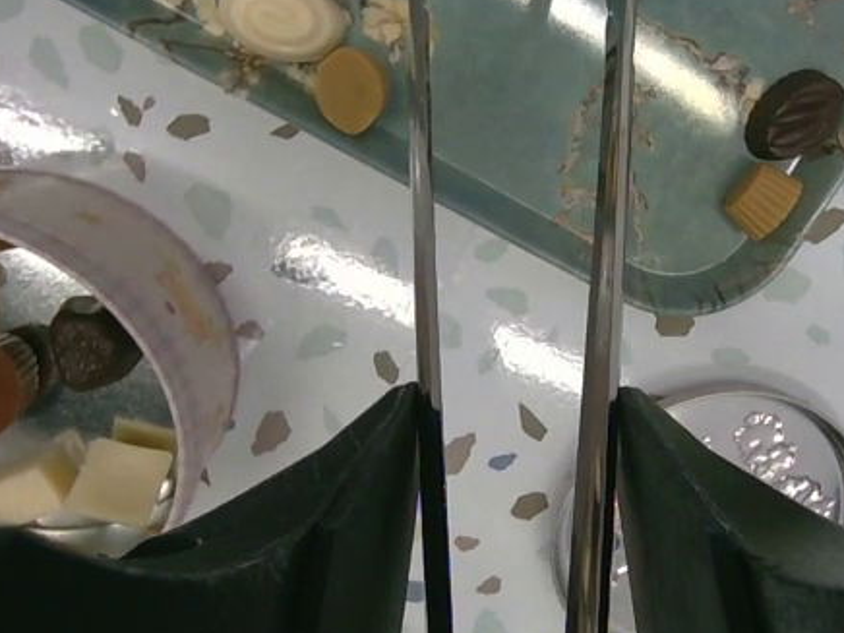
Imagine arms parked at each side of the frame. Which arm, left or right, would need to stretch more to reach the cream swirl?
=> Right.
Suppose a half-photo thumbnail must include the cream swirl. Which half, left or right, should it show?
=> Left.
